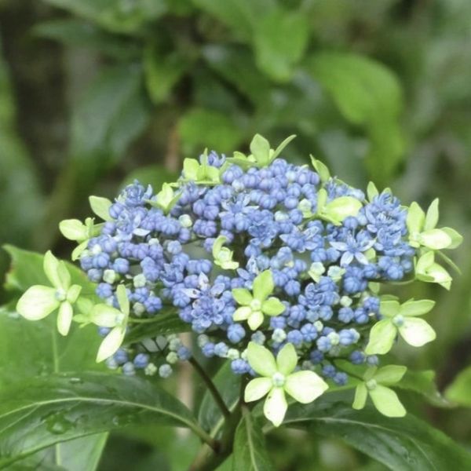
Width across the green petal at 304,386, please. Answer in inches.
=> 0.4 in
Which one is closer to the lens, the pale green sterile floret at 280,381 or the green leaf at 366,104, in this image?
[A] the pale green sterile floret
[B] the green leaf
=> [A] the pale green sterile floret
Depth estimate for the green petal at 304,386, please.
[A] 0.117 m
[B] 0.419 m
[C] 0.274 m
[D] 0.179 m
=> [B] 0.419 m
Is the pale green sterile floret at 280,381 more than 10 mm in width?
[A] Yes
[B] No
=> [A] Yes
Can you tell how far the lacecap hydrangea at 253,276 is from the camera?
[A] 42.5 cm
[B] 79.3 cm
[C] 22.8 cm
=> [A] 42.5 cm
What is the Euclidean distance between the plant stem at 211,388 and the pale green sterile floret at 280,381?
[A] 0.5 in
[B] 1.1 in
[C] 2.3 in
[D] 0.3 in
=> [C] 2.3 in
